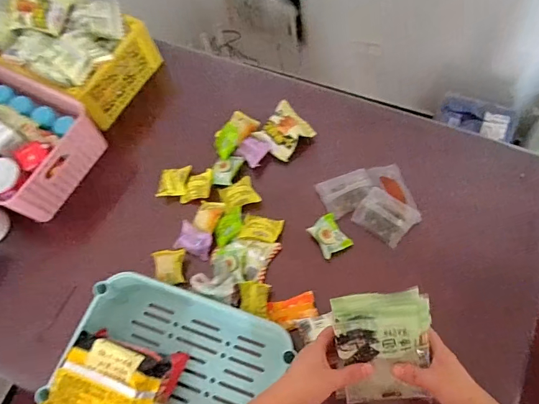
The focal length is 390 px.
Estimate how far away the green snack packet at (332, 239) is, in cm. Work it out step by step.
Edges: (319, 218), (340, 252)
Physical span ≈ 7.6 cm
Apparent span = √((340 - 319)² + (252 - 218)²) = 40 px
Depth = focal length · physical span / apparent span = 390 · 7.6 / 40 = 74.1 cm
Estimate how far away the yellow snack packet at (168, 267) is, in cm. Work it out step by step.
Edges: (171, 249), (171, 285)
Physical span ≈ 6.6 cm
Apparent span = 285 - 249 = 36 px
Depth = focal length · physical span / apparent span = 390 · 6.6 / 36 = 71.5 cm
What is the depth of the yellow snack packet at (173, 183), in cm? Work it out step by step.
Edges: (156, 196), (191, 166)
Physical span ≈ 9.2 cm
Apparent span = √((191 - 156)² + (196 - 166)²) = 46 px
Depth = focal length · physical span / apparent span = 390 · 9.2 / 46 = 78.0 cm
